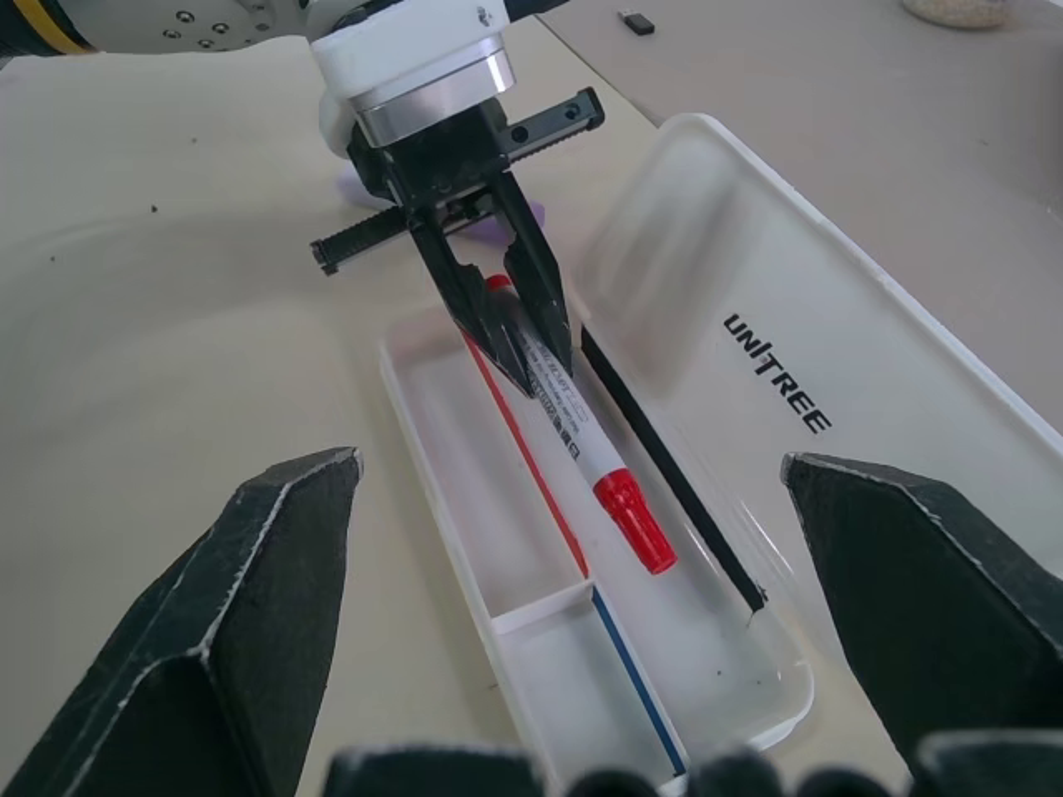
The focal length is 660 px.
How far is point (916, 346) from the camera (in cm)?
18.6
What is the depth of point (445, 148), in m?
0.210
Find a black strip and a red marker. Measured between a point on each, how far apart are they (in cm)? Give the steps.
Black strip: at (655, 447), depth ≈ 24.6 cm
Red marker: at (603, 469), depth ≈ 20.6 cm
Gap in the image plane ≈ 2.4 cm
Depth gap = 24.6 - 20.6 = 4.0 cm
Total distance = √(gap in the image plane² + depth gap²) = √(2.4² + 4.0²) = 4.7 cm
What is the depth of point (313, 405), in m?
0.267
